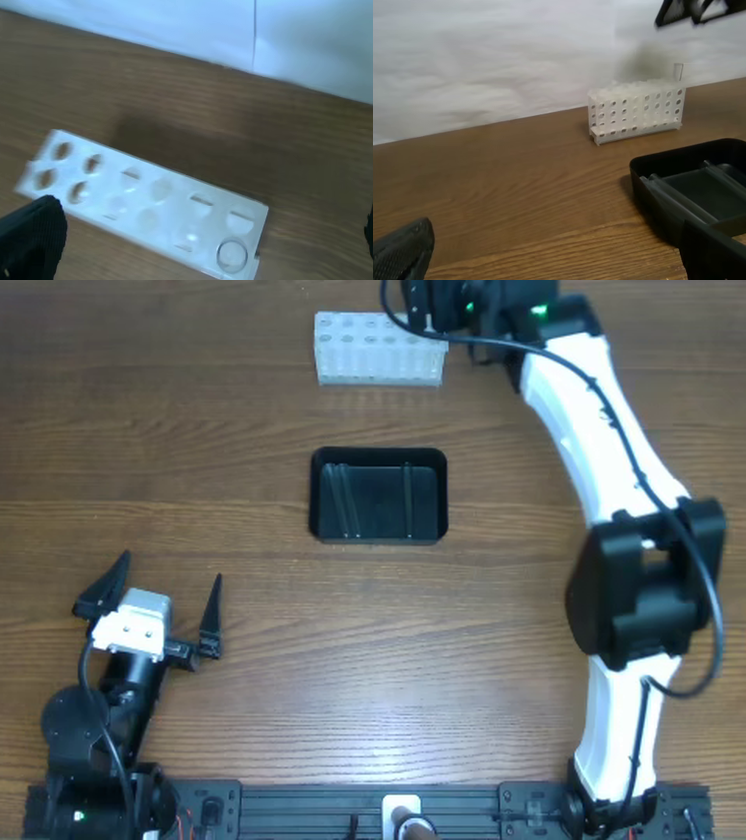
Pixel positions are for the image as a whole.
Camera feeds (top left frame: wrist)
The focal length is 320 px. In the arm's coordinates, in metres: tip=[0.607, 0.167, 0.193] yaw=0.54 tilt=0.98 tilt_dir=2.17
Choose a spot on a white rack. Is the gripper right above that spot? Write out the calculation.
White rack: at (149, 209)
Where the gripper would land: (230, 252)
Error right in the picture ≈ -0.056 m
Error up in the picture ≈ 0.027 m
Picture right, in the arm's axes = (cos(yaw), sin(yaw)) = (cos(0.54), sin(0.54)) = (0.858, 0.514)
Picture up, in the arm's axes = (-sin(yaw), cos(yaw)) = (-0.514, 0.858)
Move = error right × picture right + error up × picture up = -0.056 × (0.858, 0.514) + 0.027 × (-0.514, 0.858) = (-0.062, -0.006) m
New position = tip + move = (0.607, 0.167) + (-0.062, -0.006) = (0.545, 0.161) m
Length of the move = √((-0.062)² + (-0.006)²) = 0.062 m
Lined up (within 0.02 m)? 0.062 ≥ 0.02, so no
